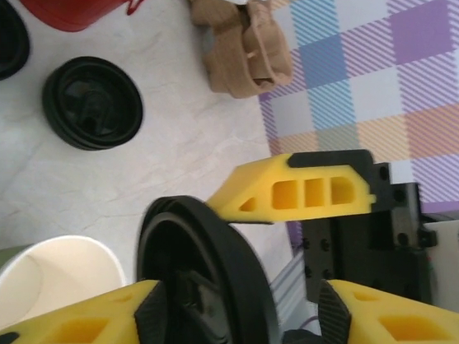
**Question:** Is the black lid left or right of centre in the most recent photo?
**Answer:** left

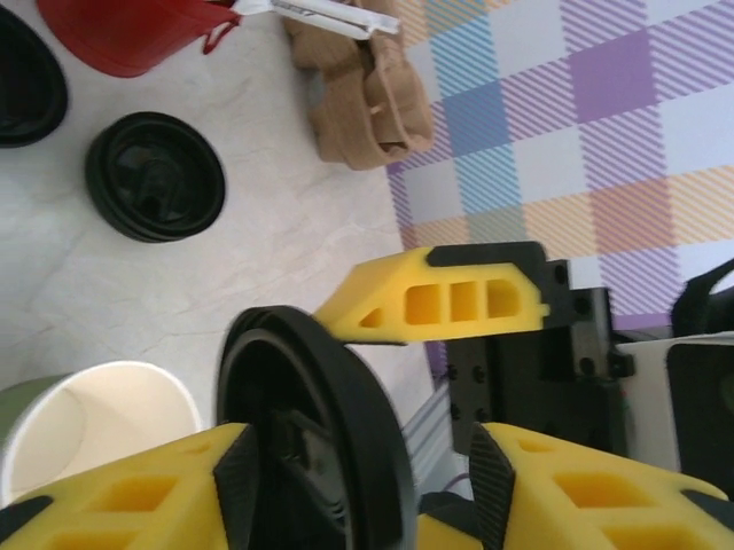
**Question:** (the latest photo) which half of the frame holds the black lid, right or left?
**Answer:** left

